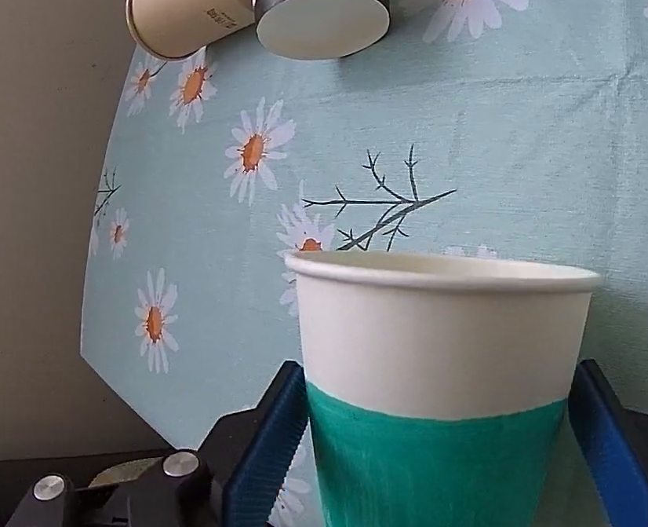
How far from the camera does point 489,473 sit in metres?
0.085

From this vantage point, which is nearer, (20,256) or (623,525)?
(623,525)

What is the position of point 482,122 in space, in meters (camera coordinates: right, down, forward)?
(0.052, -0.048, 0.151)

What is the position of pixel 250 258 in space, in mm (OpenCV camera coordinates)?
(-36, -2, 231)

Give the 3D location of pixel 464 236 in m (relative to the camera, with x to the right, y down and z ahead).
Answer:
(0.046, -0.009, 0.152)

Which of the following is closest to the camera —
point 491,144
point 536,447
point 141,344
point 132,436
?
point 536,447

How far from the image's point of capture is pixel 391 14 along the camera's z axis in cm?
18.7

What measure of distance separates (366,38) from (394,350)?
0.484 feet

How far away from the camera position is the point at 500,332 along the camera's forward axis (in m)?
0.079

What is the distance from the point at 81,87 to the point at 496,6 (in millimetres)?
644

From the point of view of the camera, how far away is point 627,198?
0.115 m

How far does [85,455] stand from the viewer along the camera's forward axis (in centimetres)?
66.2

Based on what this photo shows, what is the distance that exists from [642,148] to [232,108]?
214 mm

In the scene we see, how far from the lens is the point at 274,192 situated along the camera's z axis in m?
0.224

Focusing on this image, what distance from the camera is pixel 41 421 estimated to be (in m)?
0.608

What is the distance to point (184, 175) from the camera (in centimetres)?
29.1

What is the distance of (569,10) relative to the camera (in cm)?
13.1

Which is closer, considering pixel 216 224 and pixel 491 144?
pixel 491 144

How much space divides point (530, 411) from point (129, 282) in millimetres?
313

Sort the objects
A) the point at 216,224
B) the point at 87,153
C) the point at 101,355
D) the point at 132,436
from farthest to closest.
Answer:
1. the point at 132,436
2. the point at 87,153
3. the point at 101,355
4. the point at 216,224

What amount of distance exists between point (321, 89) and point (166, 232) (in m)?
0.146

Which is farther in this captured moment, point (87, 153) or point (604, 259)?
point (87, 153)

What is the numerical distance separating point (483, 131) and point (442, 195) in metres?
0.026
